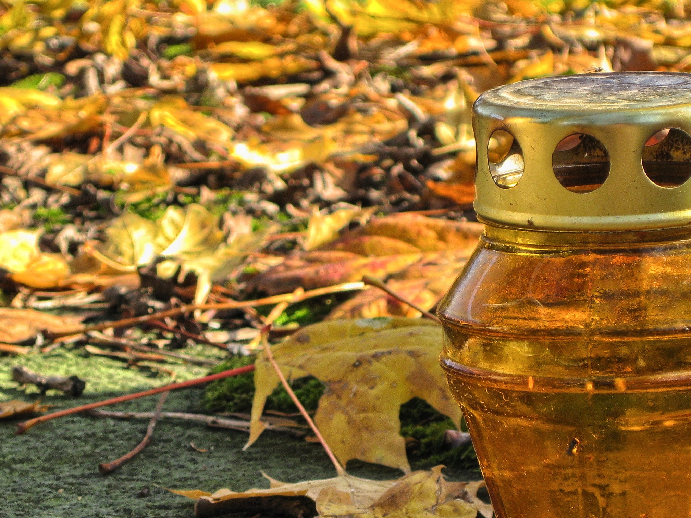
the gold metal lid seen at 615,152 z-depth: 37 cm
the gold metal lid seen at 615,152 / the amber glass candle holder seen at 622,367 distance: 4 cm
